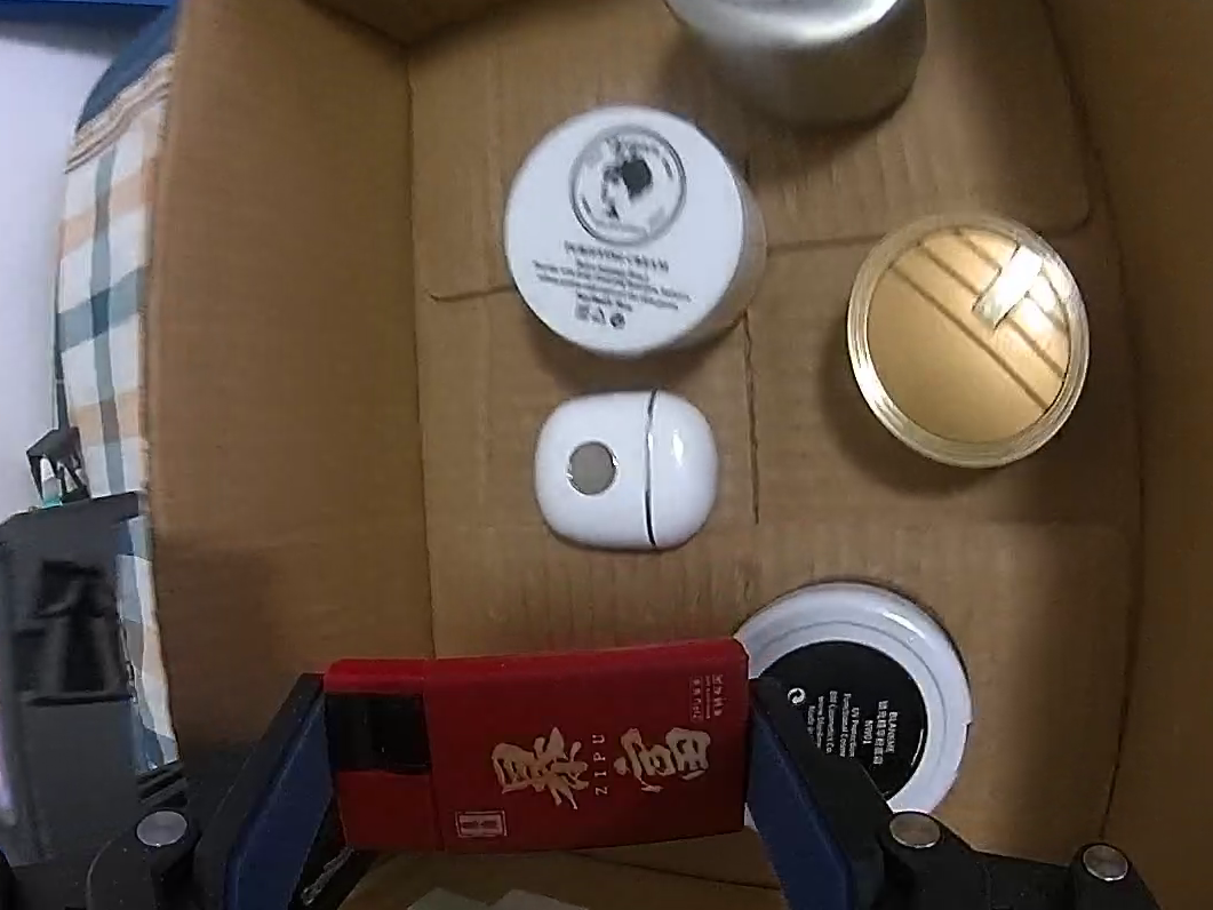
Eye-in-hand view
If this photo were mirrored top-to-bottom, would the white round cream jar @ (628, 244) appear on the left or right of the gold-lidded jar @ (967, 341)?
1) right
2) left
2)
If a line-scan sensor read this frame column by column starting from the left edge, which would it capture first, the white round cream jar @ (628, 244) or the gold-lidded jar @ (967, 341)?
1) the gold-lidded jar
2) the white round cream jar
2)
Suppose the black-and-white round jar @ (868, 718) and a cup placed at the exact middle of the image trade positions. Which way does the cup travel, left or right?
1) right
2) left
1)
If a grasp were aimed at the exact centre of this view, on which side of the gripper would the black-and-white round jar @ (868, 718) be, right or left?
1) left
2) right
2)
